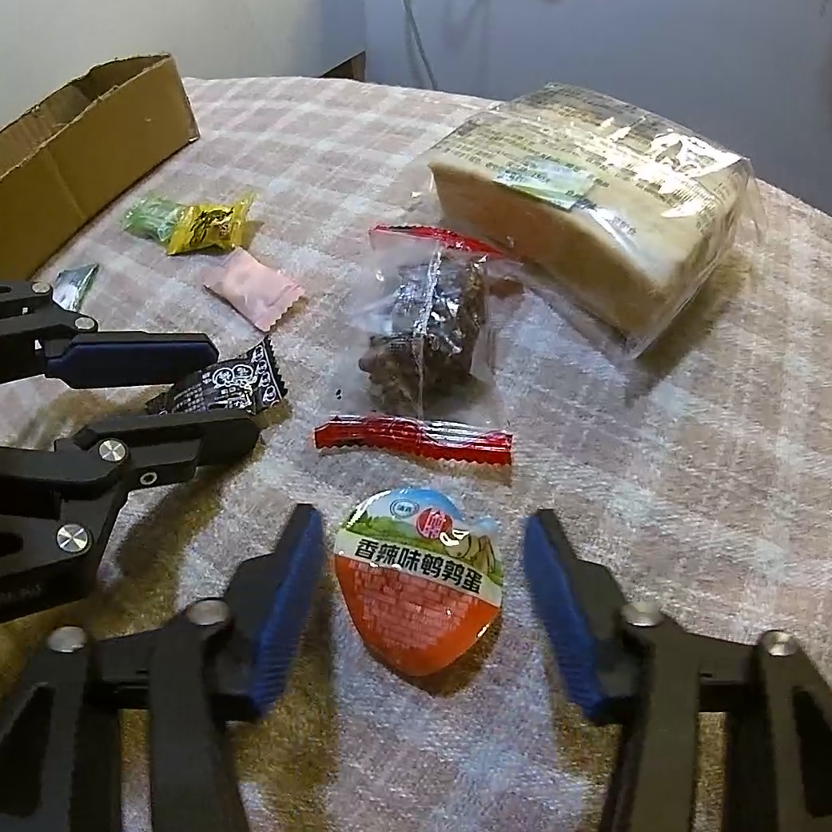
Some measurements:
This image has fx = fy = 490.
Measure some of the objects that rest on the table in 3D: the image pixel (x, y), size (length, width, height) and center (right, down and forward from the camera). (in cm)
orange snack packet: [420, 585], [4.0, 3.9, 1.8], [0.0, 3.9, 11.2] cm
clear snack packet: [413, 374], [7.3, 5.4, 2.6], [0.2, -2.5, 14.5] cm

